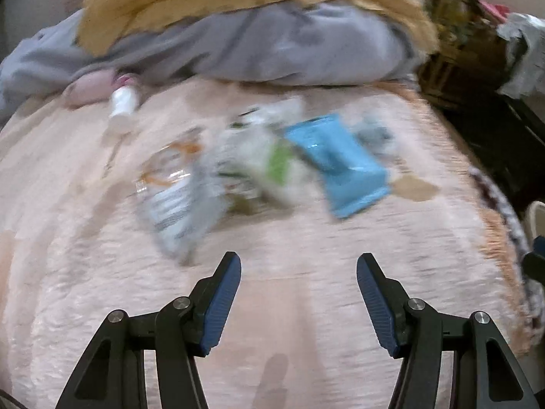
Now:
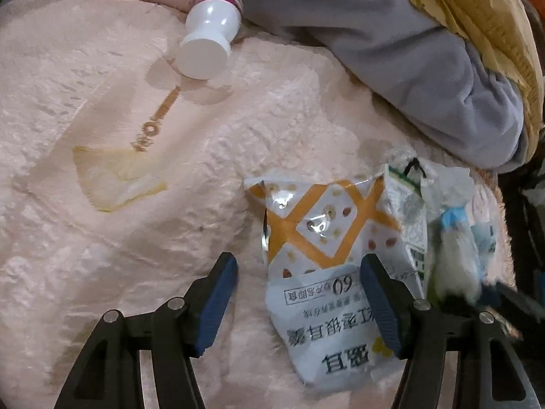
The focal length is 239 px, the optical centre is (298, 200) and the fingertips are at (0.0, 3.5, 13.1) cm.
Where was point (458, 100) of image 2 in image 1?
[276, 49]
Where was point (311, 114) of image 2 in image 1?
[181, 122]
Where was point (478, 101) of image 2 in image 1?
[301, 37]
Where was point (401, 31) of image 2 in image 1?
[229, 32]
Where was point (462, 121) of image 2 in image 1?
[287, 59]
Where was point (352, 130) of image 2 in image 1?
[222, 114]
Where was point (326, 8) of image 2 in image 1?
[181, 52]
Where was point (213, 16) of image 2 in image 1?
[119, 98]
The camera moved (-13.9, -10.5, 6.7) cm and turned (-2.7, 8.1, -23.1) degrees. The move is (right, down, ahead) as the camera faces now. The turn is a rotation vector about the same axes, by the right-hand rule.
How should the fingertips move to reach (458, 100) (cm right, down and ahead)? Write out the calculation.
Match in image 1: (276, 49)
Lens distortion: too large to triangulate
Estimated depth ≈ 17.9 cm
Right of the camera ≈ 15.7 cm
Down from the camera ≈ -9.8 cm
From the fingertips = (right, down, depth) - fingertips = (15.7, -9.8, 17.9) - (0.0, 3.5, 13.1) = (15.7, -13.3, 4.8) cm
If I closed now, would that point be between the fingertips? no
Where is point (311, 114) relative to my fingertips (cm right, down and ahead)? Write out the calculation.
Match in image 1: (181, 122)
Lens distortion: too large to triangulate
Estimated depth ≈ 18.2 cm
Right of the camera ≈ 1.0 cm
Down from the camera ≈ -6.9 cm
From the fingertips = (right, down, depth) - fingertips = (1.0, -6.9, 18.2) - (0.0, 3.5, 13.1) = (1.0, -10.4, 5.1) cm
If I closed now, would that point be between the fingertips? no
